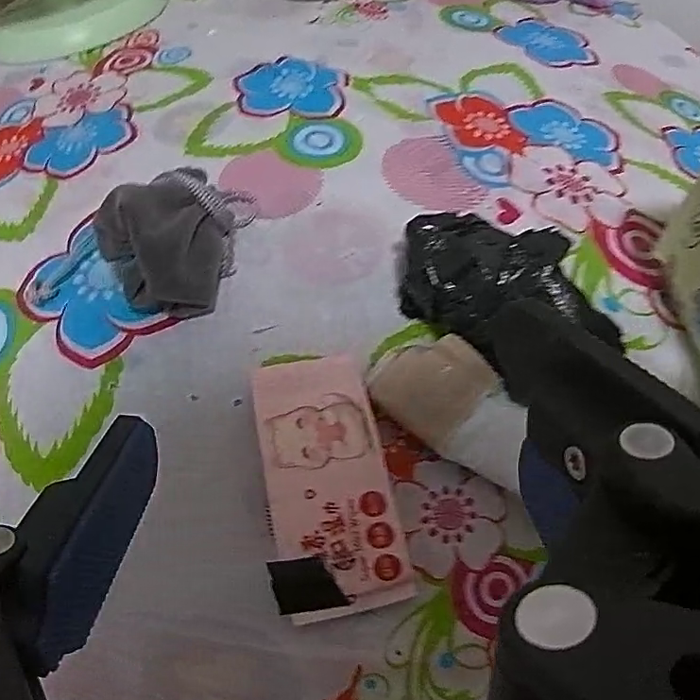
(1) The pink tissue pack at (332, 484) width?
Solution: 4.0 cm.
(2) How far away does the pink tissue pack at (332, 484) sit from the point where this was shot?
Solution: 17.8 cm.
